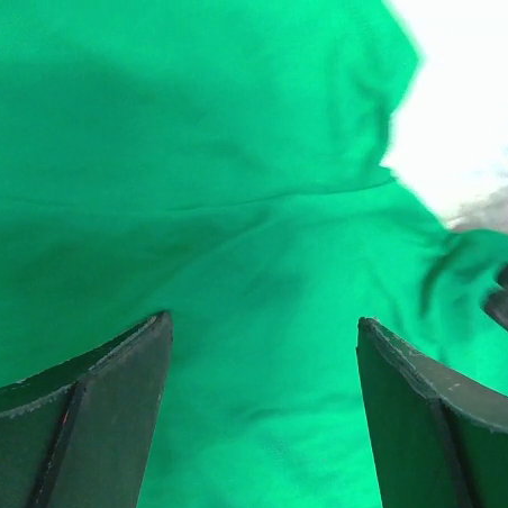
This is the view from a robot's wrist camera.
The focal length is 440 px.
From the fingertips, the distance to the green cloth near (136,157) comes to 69 mm.
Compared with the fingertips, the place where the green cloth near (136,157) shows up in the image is higher.
